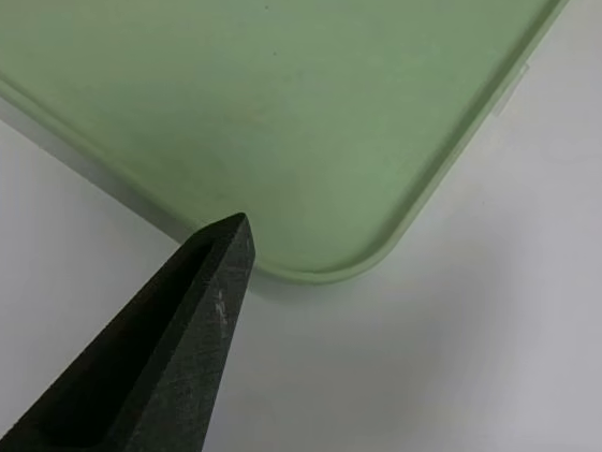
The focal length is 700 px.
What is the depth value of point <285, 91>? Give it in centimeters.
approximately 25.4 cm

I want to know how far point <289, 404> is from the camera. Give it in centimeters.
approximately 21.8 cm

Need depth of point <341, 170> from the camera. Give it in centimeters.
approximately 24.7 cm

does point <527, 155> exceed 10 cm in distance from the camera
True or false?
true

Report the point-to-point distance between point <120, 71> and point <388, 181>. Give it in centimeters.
approximately 9.5 cm

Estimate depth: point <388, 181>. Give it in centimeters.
approximately 24.7 cm

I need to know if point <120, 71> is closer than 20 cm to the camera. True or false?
false

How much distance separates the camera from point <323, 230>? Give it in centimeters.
approximately 23.8 cm

